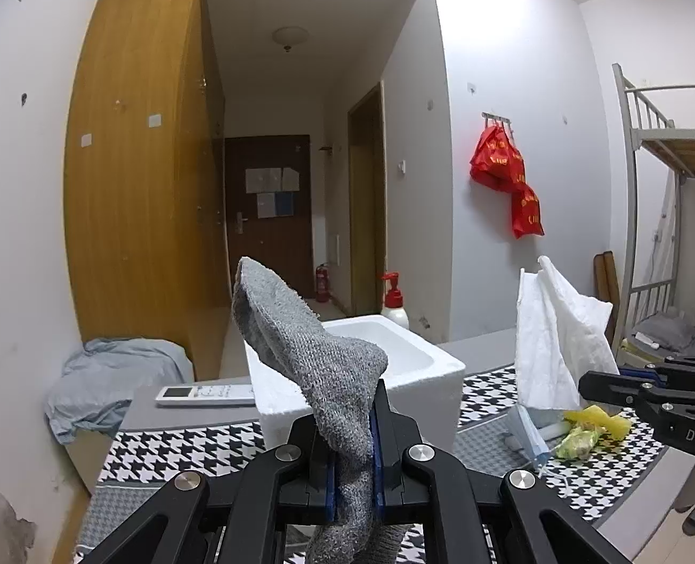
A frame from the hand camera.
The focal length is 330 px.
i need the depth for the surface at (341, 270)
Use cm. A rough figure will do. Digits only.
343

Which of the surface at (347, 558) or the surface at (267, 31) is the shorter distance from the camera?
surface at (347, 558)

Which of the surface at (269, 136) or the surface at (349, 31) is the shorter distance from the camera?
surface at (349, 31)

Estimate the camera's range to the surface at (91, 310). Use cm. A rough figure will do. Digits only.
120

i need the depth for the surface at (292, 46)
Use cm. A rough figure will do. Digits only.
228

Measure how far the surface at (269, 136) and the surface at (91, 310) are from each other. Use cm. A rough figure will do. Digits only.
310

